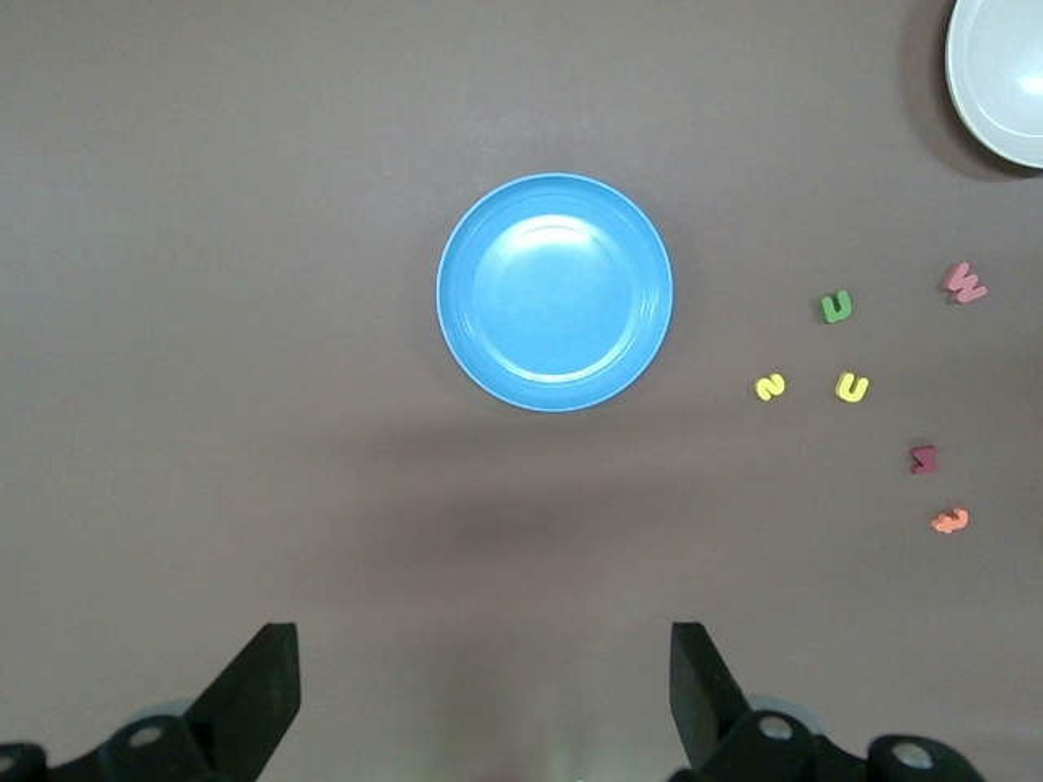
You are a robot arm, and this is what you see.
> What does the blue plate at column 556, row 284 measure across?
About 19.6 centimetres
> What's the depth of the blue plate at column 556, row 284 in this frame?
About 54.3 centimetres
